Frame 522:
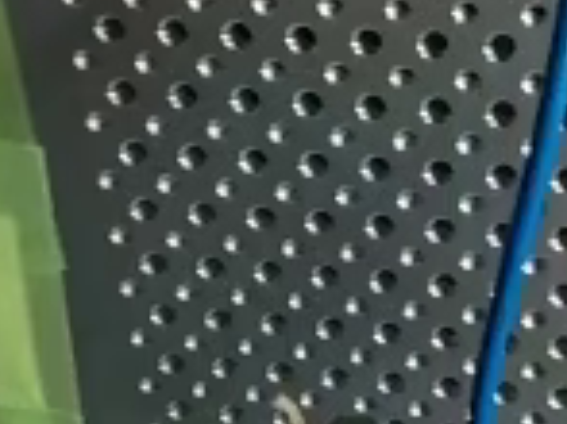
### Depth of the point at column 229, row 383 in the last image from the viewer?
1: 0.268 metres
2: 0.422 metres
2

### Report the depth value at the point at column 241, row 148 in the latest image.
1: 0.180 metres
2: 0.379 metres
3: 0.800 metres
2

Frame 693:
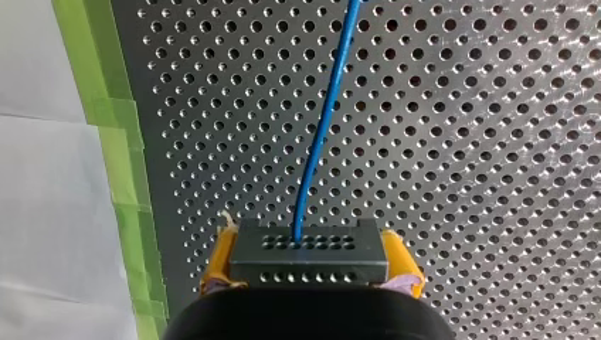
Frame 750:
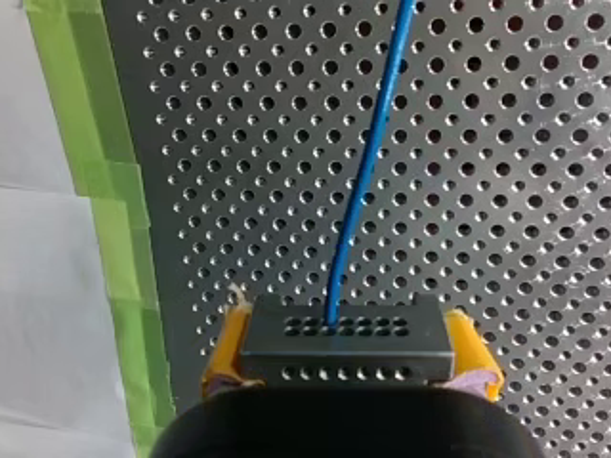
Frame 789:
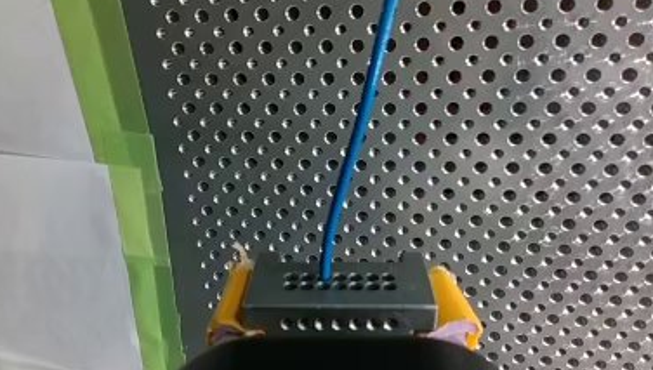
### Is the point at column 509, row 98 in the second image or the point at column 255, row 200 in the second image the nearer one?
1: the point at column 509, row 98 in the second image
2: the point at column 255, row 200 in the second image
1

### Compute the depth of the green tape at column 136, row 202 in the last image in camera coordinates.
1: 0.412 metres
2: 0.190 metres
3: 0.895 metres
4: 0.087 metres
1

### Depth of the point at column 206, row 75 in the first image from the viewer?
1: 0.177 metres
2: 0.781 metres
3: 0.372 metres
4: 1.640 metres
3

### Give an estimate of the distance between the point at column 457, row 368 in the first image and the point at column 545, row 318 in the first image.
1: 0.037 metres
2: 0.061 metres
1

